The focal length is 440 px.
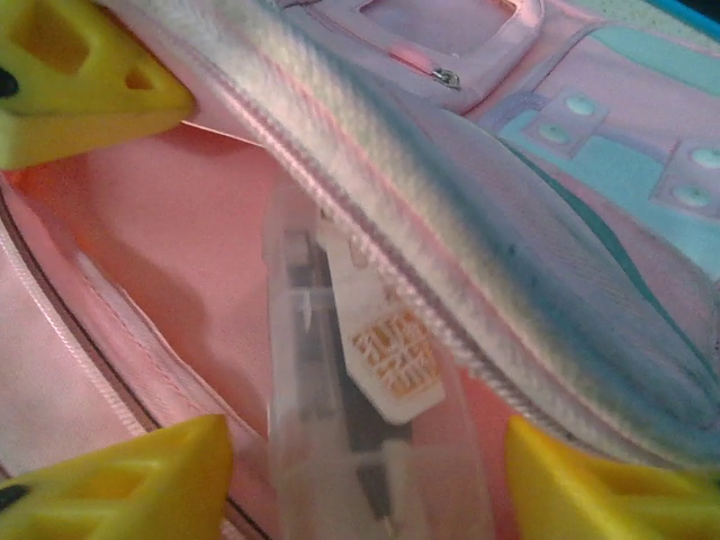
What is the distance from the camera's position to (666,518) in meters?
0.058

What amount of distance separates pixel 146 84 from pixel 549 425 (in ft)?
0.350

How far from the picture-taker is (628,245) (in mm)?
148

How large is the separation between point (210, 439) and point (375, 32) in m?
0.217

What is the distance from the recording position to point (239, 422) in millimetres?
116

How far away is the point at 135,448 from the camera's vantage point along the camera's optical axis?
0.249 feet

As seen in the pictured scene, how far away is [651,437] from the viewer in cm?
6.9

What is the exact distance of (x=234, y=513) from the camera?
104mm

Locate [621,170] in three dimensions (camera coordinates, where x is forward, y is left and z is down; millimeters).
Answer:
(184, -110, -44)

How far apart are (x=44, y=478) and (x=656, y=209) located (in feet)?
0.670

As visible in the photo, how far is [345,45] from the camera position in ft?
0.726

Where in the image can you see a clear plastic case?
(338, 371)

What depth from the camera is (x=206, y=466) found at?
3.20 inches

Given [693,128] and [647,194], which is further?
[693,128]

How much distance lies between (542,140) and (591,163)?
22 mm

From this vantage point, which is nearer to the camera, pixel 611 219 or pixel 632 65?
pixel 611 219

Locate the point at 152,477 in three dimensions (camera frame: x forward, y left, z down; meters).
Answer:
(0.067, 0.032, 0.031)

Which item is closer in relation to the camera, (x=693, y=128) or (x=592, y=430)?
(x=592, y=430)
